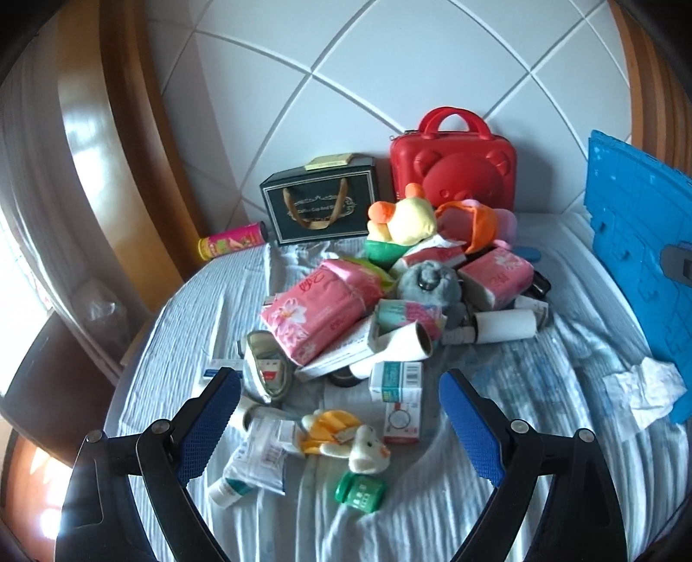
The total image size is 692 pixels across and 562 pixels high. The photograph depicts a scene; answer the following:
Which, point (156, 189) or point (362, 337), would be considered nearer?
point (362, 337)

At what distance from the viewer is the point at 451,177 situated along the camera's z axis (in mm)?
482

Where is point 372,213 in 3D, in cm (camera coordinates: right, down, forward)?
(4.8, -12.5, 39.3)

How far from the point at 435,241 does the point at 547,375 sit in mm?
265

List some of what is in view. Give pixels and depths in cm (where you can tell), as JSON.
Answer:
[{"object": "pink tube", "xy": [234, 244], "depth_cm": 69.9}, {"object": "striped bed sheet", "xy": [498, 389], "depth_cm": 29.0}, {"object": "small bunny toy", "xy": [368, 448], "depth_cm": 23.9}, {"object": "white roll", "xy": [504, 327], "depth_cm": 32.6}, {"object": "crumpled tissue", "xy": [645, 385]}, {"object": "green cap bottle", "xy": [361, 493], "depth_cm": 20.5}]

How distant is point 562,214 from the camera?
0.59 metres

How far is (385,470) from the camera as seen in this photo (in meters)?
0.25

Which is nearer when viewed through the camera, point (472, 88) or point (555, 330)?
point (555, 330)

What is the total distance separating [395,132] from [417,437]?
66.1cm

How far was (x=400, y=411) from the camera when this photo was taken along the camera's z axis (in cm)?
28.4

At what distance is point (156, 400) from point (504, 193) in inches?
32.51

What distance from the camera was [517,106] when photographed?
0.46 m

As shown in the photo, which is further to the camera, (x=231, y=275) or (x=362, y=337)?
(x=231, y=275)

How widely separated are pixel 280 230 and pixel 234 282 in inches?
6.97

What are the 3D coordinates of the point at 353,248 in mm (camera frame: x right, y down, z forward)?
(28, -109, 611)

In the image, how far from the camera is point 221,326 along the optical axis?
490 millimetres

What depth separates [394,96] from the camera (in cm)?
51.7

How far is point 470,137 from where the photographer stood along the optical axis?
1.476 ft
